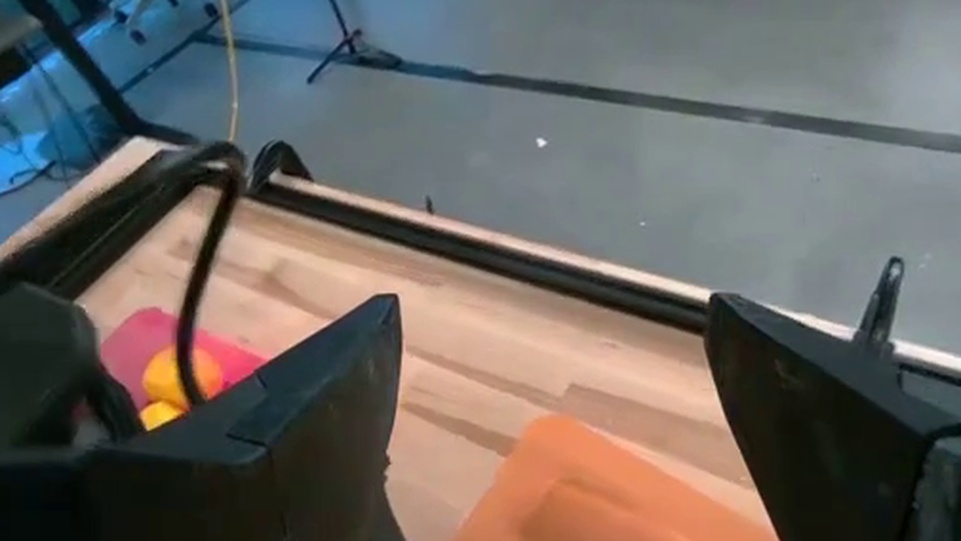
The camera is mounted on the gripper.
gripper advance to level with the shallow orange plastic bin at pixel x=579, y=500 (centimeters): 22
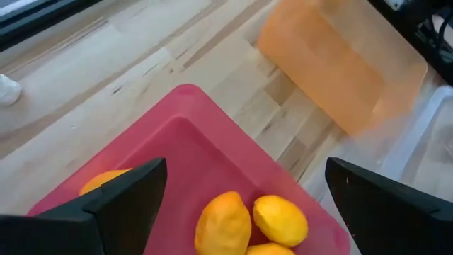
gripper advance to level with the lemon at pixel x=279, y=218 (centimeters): 10
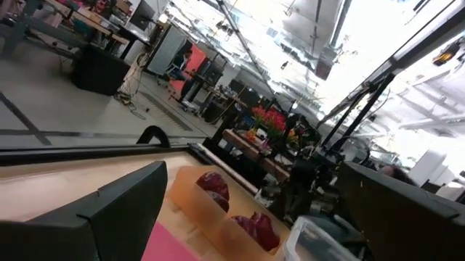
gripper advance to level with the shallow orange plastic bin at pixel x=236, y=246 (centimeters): 23
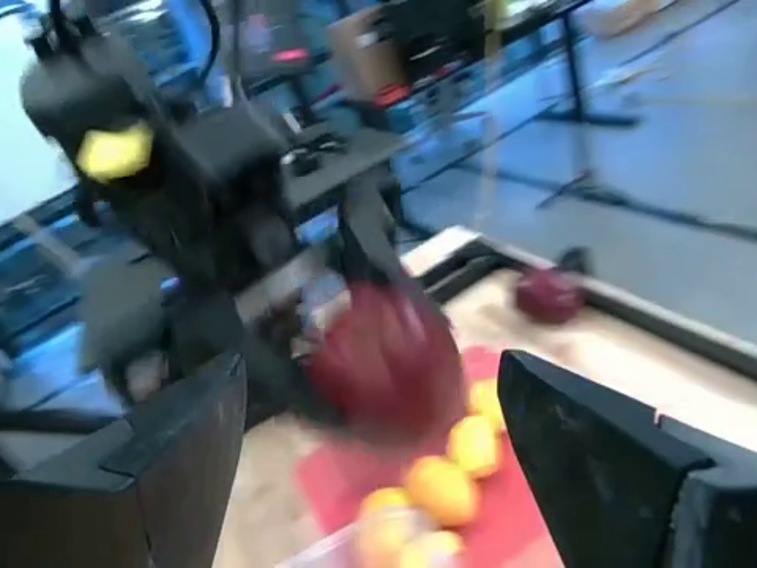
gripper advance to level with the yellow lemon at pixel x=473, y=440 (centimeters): 33
